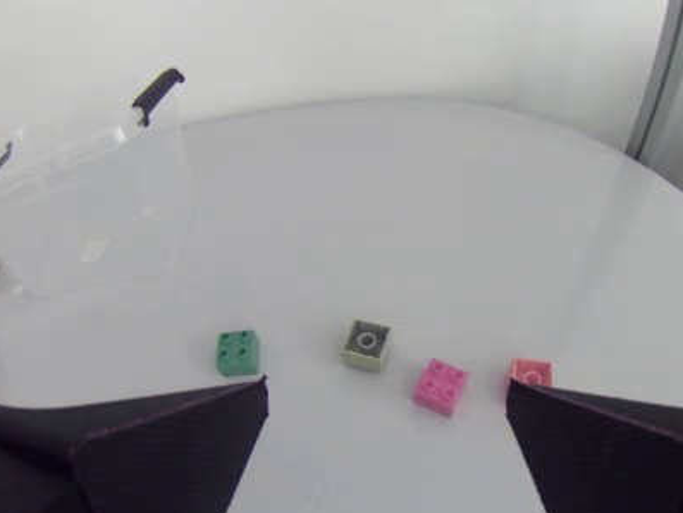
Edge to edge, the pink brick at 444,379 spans 3.2 centimeters.
